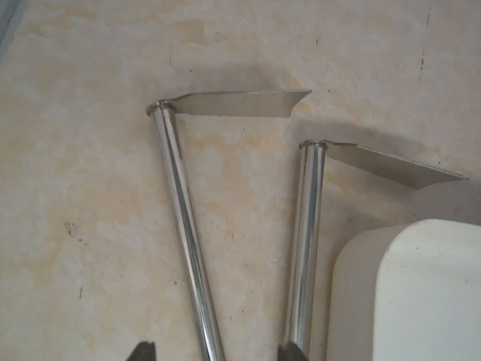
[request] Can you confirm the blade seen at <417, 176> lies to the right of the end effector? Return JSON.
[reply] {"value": true}
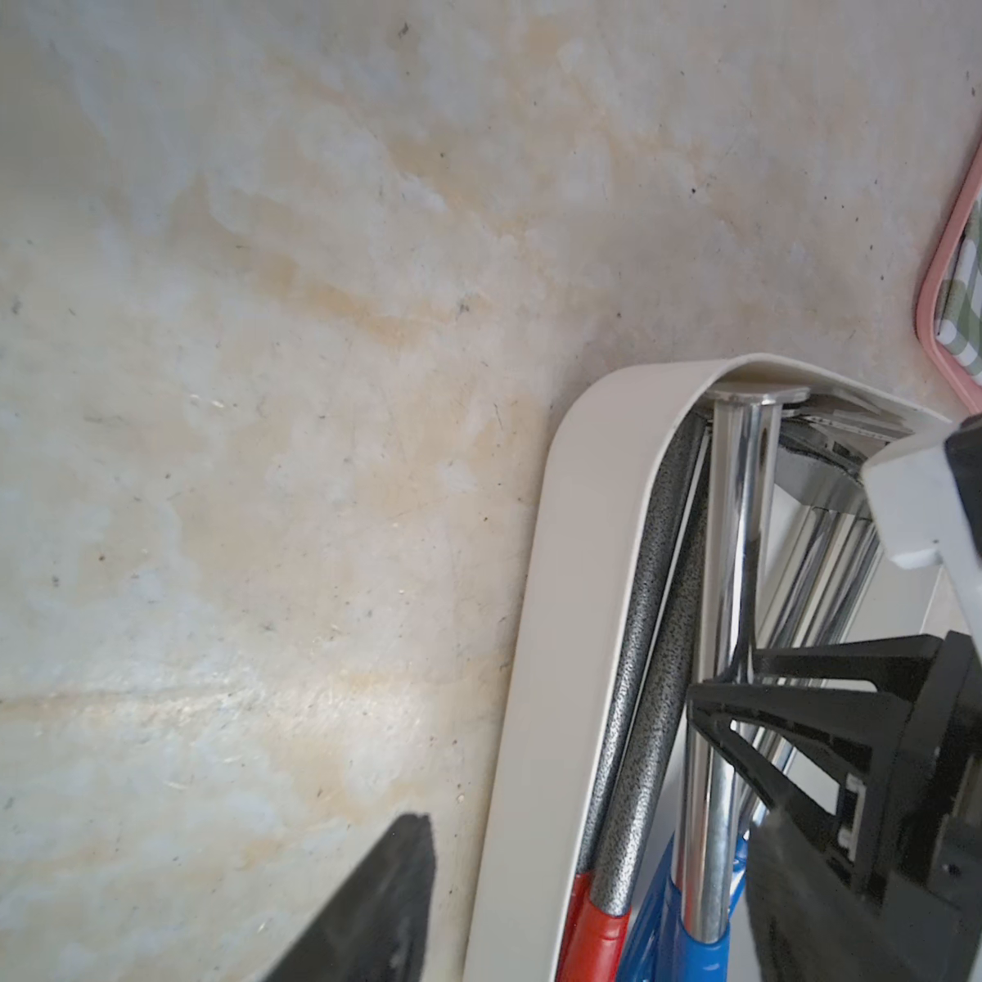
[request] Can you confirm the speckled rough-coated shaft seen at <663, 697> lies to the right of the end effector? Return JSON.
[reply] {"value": true}
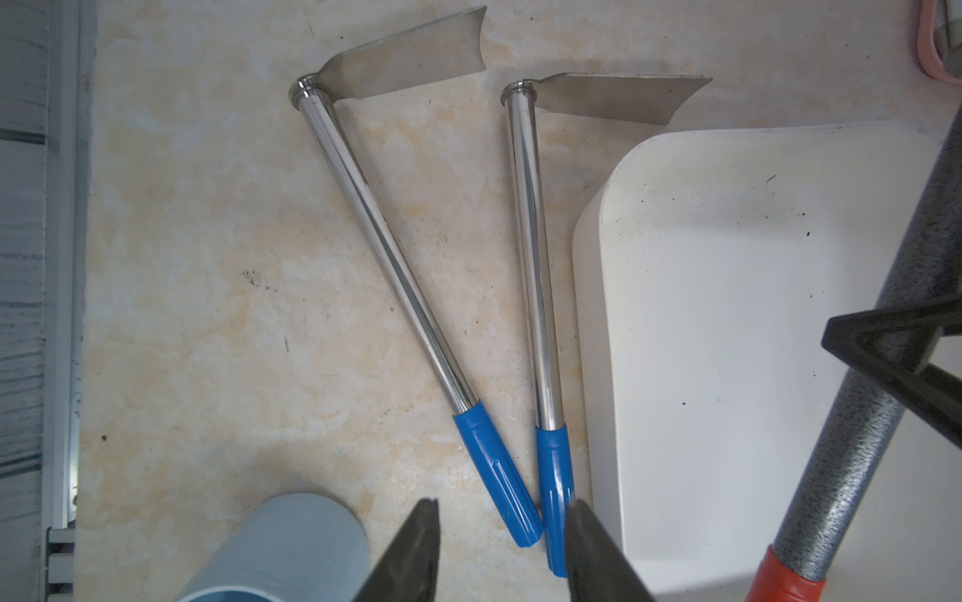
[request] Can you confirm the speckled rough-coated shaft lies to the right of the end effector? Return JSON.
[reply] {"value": true}
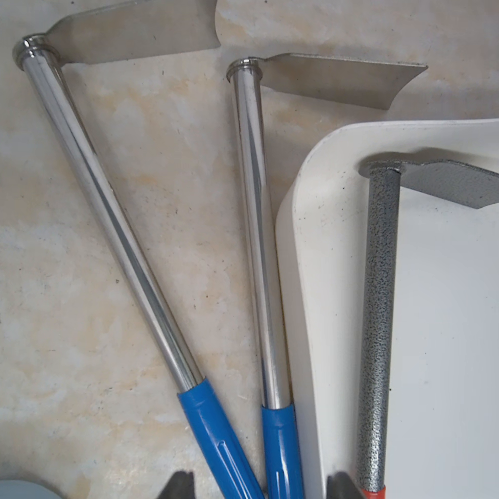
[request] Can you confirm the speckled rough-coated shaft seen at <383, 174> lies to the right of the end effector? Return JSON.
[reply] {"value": true}
